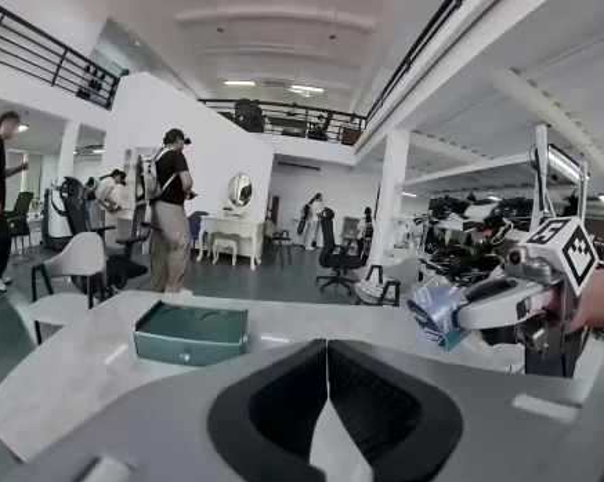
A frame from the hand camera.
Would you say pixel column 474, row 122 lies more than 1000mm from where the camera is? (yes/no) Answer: Yes
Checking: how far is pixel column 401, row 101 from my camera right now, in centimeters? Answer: Depth: 233.0cm.
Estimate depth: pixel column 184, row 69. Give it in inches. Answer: That's 227.2in.
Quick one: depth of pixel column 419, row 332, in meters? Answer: 0.676m.
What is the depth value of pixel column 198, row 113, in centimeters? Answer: Pixel column 198, row 113 sits about 363.2cm away.
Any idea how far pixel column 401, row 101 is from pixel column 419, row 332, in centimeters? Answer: They're about 294.8cm apart.
